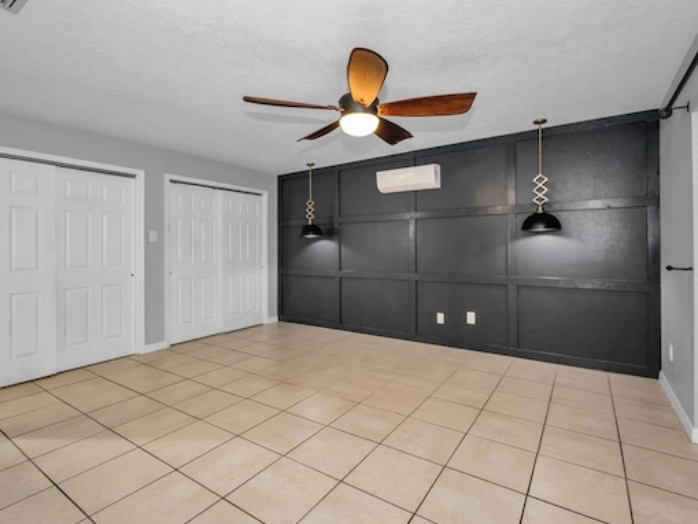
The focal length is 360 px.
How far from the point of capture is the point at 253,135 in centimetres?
402

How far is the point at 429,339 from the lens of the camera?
15.4 feet

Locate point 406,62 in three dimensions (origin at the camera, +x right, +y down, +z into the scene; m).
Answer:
(0.39, -1.37, 2.47)

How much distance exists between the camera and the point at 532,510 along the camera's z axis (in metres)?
1.74

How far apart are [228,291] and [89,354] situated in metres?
1.92

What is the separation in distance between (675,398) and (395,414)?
2.18 m

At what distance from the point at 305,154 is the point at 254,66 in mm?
2308

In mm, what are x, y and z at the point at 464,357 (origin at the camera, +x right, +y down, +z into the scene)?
(1326, 1102, 4145)

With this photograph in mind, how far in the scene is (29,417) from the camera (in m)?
2.74

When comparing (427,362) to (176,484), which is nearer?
(176,484)

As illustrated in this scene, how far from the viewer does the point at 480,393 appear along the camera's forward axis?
314 cm

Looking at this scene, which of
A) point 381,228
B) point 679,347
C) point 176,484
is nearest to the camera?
point 176,484

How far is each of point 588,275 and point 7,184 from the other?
18.9ft

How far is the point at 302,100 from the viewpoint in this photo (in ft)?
10.1

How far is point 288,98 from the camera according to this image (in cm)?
304

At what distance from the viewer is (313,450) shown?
7.40 ft

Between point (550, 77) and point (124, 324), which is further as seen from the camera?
point (124, 324)

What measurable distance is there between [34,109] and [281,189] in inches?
134

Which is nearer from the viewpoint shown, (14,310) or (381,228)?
(14,310)

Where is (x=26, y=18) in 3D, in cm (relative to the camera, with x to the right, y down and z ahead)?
(-183, -138, 204)

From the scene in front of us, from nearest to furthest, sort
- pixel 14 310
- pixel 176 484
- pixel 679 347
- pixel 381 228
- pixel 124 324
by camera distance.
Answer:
pixel 176 484, pixel 679 347, pixel 14 310, pixel 124 324, pixel 381 228

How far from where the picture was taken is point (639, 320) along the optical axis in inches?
137

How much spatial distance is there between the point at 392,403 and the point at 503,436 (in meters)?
0.86
